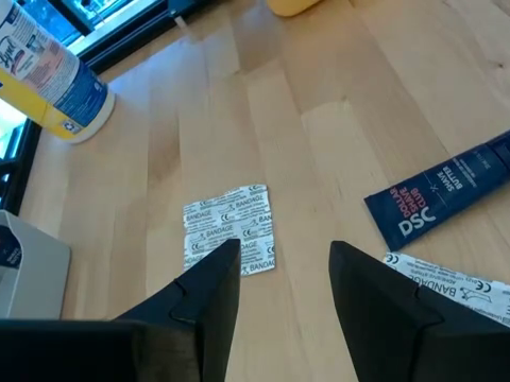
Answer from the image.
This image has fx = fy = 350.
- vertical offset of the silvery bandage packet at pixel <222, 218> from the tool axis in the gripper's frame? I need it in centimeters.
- Down: 7.4 cm
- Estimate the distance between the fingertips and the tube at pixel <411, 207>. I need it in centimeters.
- 15.9 cm
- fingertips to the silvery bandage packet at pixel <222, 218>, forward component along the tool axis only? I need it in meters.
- 0.196 m
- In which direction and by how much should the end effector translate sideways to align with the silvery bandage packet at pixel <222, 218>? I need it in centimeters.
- Left: 3.9 cm
